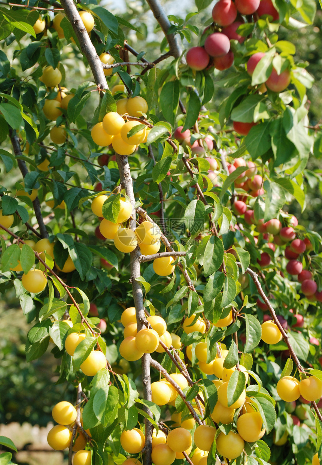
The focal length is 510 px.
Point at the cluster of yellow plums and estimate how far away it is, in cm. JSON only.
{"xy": [131, 236], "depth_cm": 60.5}
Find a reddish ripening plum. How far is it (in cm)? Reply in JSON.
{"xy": [217, 44], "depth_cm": 50.4}
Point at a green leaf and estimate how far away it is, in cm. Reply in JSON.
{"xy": [170, 100], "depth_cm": 55.4}
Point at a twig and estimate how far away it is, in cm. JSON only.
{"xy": [160, 256], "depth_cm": 59.9}
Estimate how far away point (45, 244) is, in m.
0.739
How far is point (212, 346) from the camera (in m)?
0.609
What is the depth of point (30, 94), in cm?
82.7
